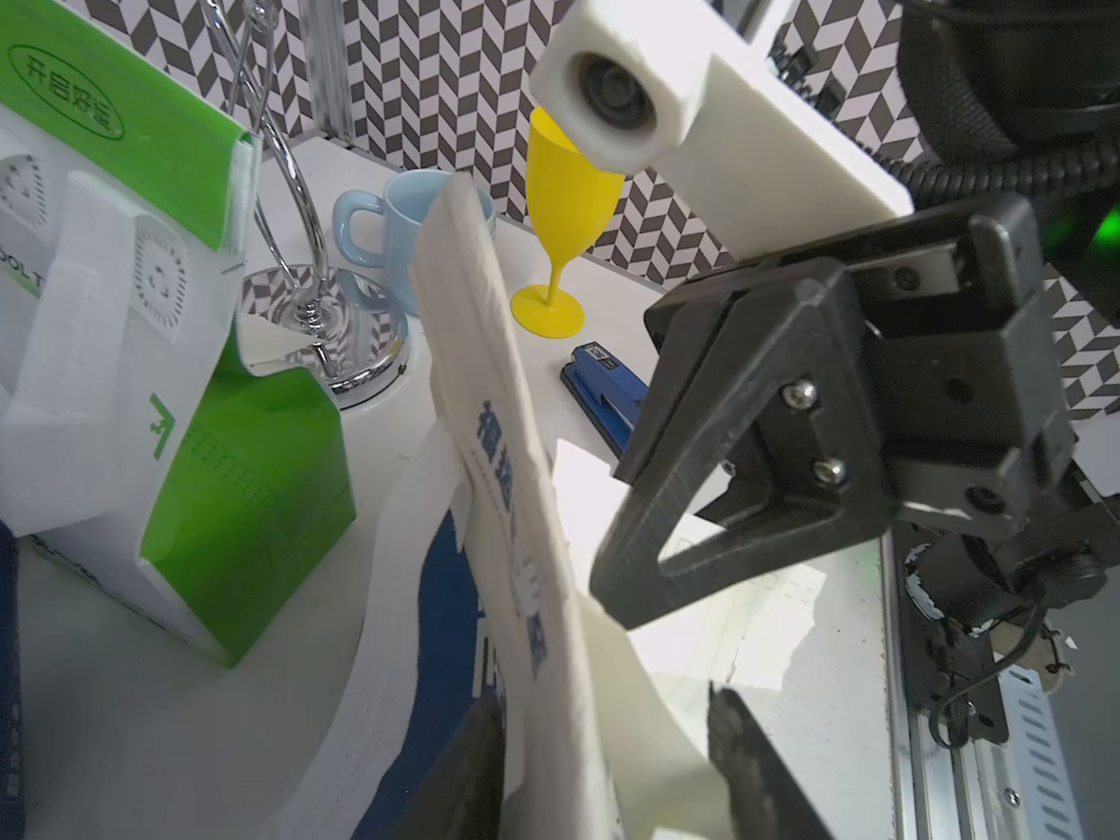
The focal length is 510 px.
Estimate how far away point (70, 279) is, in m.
0.14
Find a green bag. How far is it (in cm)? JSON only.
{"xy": [245, 490], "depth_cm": 22.9}
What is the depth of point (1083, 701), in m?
0.40
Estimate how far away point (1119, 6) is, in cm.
11.4
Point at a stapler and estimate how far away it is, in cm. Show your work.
Pixel: (600, 391)
Endpoints: (584, 410), (634, 374)
Apparent size = sqrt((634 - 584)^2 + (410 - 374)^2) = 62 px
Real size: about 5.3 cm
Distance = focal length * real size / apparent size = 510 * 5.3 / 62 = 43.6 cm
